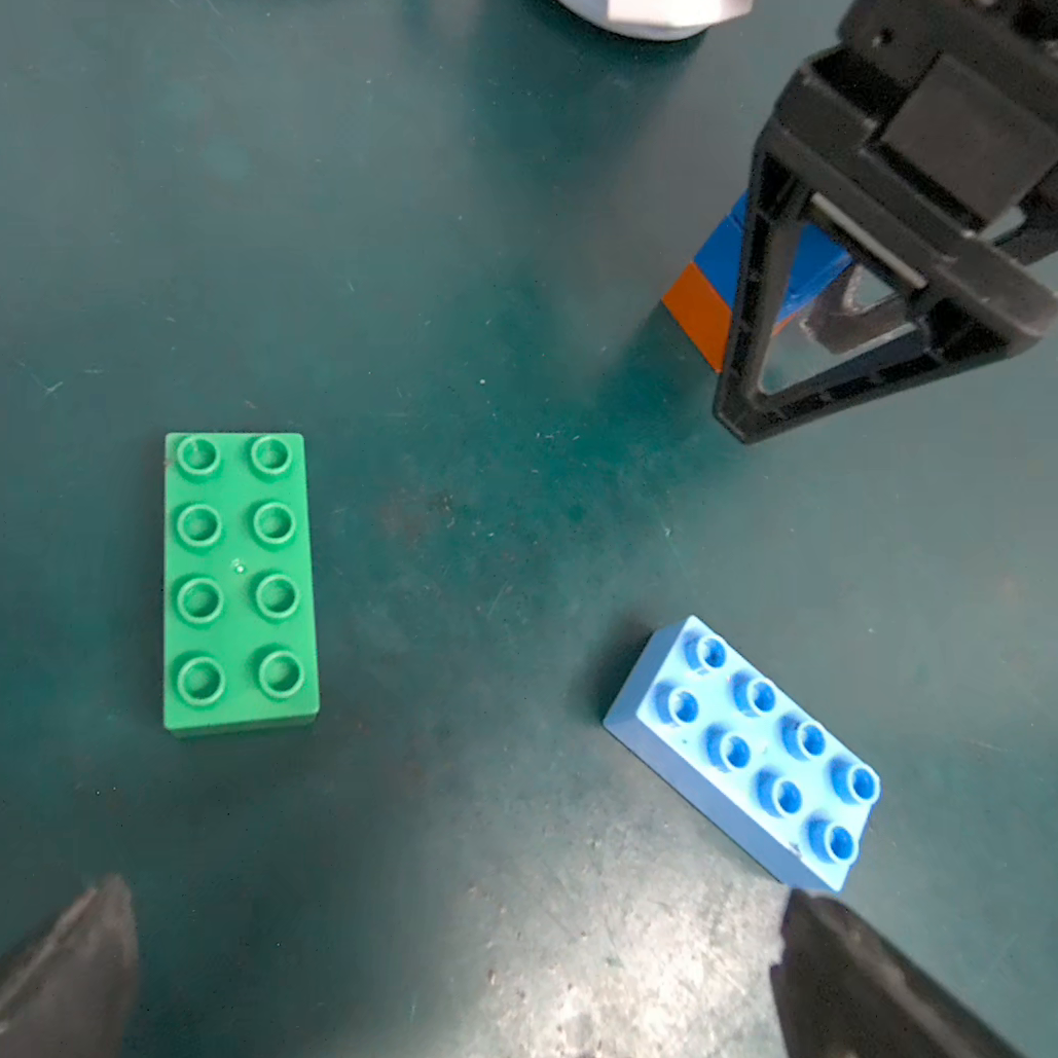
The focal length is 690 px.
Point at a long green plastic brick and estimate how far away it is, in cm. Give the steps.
Pixel: (238, 496)
Edges: (241, 434), (241, 729)
Apparent size = 729 - 434 = 295 px
Physical size ~ 6.3 cm
Depth = focal length * physical size / apparent size = 690 * 6.3 / 295 = 14.7 cm
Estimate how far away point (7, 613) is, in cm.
15.4
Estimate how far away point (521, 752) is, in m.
0.17
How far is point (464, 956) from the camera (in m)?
0.15
